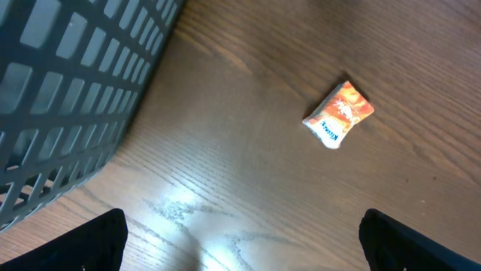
Q1. Suppose I mirror this picture across its vertical axis. Would the orange snack packet at 344,108 then appear on the left or right?
A1. Left.

Q2. Suppose the right side of the image were blacked out. Would the part of the grey basket at 83,45 be hidden?
A2. No.

